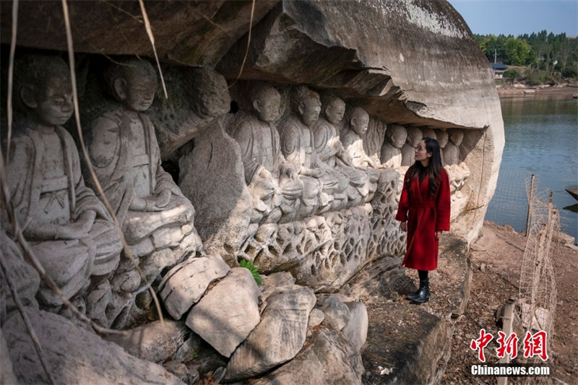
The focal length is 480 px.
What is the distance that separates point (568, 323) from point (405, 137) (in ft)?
10.4

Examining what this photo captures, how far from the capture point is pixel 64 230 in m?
2.51

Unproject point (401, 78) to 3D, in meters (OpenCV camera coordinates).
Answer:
(1.18, -1.20, 5.09)

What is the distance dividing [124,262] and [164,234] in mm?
312

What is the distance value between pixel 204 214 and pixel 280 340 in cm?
132

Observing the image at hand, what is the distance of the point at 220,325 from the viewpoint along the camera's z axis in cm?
295

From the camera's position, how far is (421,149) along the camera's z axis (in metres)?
4.52

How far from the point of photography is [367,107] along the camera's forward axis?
18.4ft

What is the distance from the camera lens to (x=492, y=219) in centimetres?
1159

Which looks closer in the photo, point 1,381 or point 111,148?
point 1,381

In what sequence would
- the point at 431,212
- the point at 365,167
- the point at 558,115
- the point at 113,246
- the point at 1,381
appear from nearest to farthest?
the point at 1,381 → the point at 113,246 → the point at 431,212 → the point at 365,167 → the point at 558,115

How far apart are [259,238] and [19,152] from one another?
82.2 inches

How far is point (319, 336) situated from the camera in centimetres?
312

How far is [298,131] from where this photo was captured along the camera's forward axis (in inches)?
188

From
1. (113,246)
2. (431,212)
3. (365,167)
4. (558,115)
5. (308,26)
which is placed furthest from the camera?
(558,115)

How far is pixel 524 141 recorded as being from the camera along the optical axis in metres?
16.9

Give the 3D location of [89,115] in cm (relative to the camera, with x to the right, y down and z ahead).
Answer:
(-128, -49, 312)

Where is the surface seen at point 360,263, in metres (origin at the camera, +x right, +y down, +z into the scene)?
(0.82, 0.81, 5.54)

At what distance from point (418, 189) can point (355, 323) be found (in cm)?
158

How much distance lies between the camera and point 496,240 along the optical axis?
9.04 m

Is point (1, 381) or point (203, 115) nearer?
point (1, 381)

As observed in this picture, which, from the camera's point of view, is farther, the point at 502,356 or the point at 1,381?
the point at 502,356

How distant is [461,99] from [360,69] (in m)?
2.67
